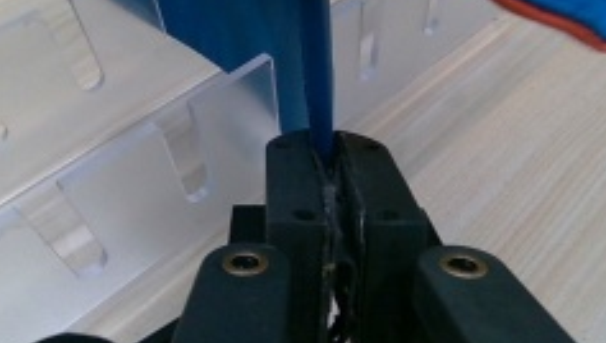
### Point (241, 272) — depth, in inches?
2.8

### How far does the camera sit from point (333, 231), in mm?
90

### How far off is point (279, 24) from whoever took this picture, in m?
0.154

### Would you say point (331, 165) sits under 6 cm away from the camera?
no

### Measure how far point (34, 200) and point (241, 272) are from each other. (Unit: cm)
7.8

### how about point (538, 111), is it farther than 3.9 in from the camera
yes

